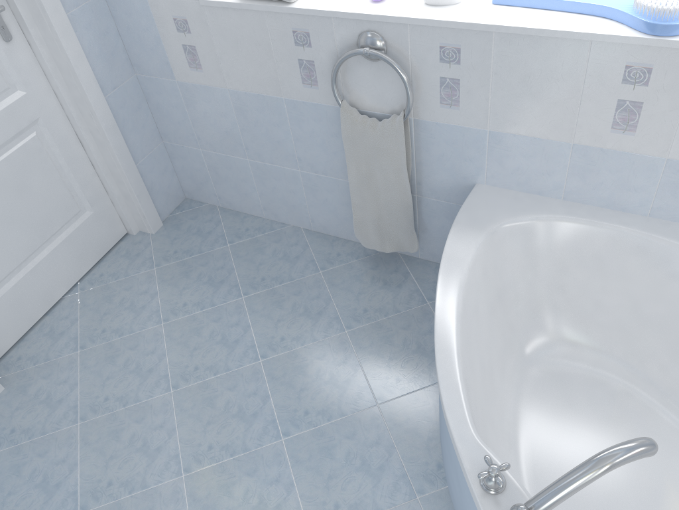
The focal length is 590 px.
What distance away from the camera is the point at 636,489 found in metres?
1.65

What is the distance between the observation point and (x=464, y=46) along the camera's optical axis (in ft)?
5.55

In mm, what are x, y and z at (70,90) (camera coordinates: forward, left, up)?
(2249, 1028, 628)

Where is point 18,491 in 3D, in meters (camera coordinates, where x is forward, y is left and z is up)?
(1.91, 1.04, -0.77)

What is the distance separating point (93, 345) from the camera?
231cm

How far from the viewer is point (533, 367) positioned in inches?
77.1

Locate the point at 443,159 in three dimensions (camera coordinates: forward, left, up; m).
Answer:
(2.00, -0.36, 0.32)

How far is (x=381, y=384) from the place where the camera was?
202 centimetres

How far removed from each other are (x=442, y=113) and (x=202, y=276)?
1.23 meters

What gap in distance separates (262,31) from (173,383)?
4.18 feet

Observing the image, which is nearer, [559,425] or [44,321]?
[559,425]

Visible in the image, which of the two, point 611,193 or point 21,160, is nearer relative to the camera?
point 611,193

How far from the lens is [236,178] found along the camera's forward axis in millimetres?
2608

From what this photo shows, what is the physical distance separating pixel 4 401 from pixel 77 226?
0.74m

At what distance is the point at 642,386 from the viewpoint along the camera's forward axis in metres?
1.85

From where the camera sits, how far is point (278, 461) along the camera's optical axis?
1.87 m

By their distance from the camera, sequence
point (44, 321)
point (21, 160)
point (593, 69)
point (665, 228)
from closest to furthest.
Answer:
point (593, 69)
point (665, 228)
point (21, 160)
point (44, 321)

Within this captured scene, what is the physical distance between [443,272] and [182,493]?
106 cm

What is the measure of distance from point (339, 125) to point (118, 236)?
1246mm

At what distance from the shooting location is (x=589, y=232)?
1.83 metres

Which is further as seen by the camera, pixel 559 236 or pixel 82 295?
pixel 82 295

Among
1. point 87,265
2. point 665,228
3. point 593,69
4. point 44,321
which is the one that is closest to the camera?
point 593,69

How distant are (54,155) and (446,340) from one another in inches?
67.6
